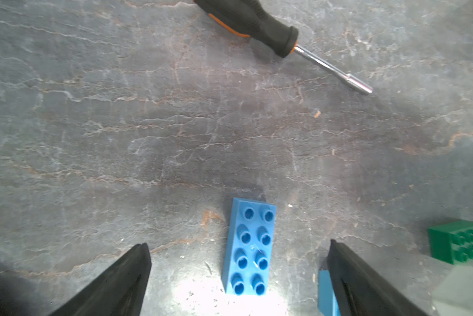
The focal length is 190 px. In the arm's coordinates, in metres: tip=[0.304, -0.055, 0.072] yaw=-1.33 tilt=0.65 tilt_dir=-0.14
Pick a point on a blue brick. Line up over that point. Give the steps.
Blue brick: at (250, 235)
Spot straight below the gripper: (216, 228)
Gap right in the picture: about 0.021 m
Gap up in the picture: about -0.001 m
Picture right, in the arm's axes = (cos(yaw), sin(yaw)) = (cos(-1.33), sin(-1.33)) = (0.238, -0.971)
Picture up, in the arm's axes = (-sin(yaw), cos(yaw)) = (0.971, 0.238)
Move = gap right * picture right + gap up * picture up = 0.021 * (0.238, -0.971) + (-0.001) * (0.971, 0.238) = (0.004, -0.021) m
Target = tip + move = (0.304, -0.055) + (0.004, -0.021) = (0.308, -0.076) m
Length of the move = sqrt(0.004^2 + (-0.021)^2) = 0.021 m
Lined up before moving (within 0.02 m)? 0.021 >= 0.02, so no
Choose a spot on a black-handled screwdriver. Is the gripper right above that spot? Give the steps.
Black-handled screwdriver: at (234, 8)
Spot straight below the gripper: (216, 228)
Gap right in the picture: about 0.007 m
Gap up in the picture: about 0.159 m
Picture right, in the arm's axes = (cos(yaw), sin(yaw)) = (cos(-1.33), sin(-1.33)) = (0.238, -0.971)
Picture up, in the arm's axes = (-sin(yaw), cos(yaw)) = (0.971, 0.238)
Move = gap right * picture right + gap up * picture up = 0.007 * (0.238, -0.971) + 0.159 * (0.971, 0.238) = (0.156, 0.031) m
Target = tip + move = (0.304, -0.055) + (0.156, 0.031) = (0.460, -0.024) m
Length of the move = sqrt(0.156^2 + 0.031^2) = 0.159 m
Lined up (within 0.02 m)? 0.159 >= 0.02, so no
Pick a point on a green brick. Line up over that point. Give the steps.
Green brick: at (451, 239)
Spot straight below the gripper: (216, 228)
Gap right in the picture: about 0.247 m
Gap up in the picture: about -0.022 m
Picture right, in the arm's axes = (cos(yaw), sin(yaw)) = (cos(-1.33), sin(-1.33)) = (0.238, -0.971)
Picture up, in the arm's axes = (-sin(yaw), cos(yaw)) = (0.971, 0.238)
Move = gap right * picture right + gap up * picture up = 0.247 * (0.238, -0.971) + (-0.022) * (0.971, 0.238) = (0.037, -0.245) m
Target = tip + move = (0.304, -0.055) + (0.037, -0.245) = (0.341, -0.300) m
Length of the move = sqrt(0.037^2 + (-0.245)^2) = 0.248 m
Lined up before moving (within 0.02 m)? 0.248 >= 0.02, so no
